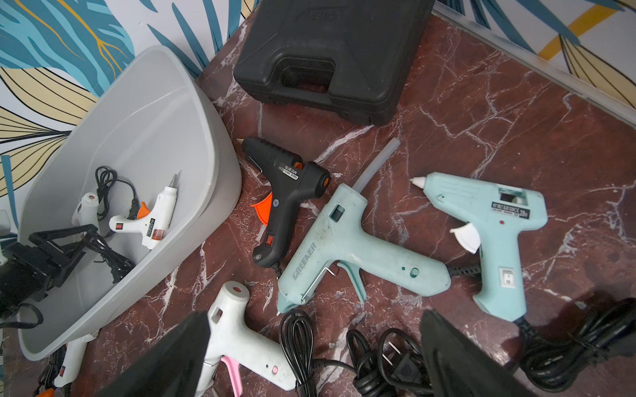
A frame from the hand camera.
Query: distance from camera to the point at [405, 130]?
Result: 27.9cm
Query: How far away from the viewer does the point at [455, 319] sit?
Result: 22.5cm
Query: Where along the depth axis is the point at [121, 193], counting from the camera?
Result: 47.2cm
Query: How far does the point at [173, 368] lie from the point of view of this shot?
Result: 7.3cm
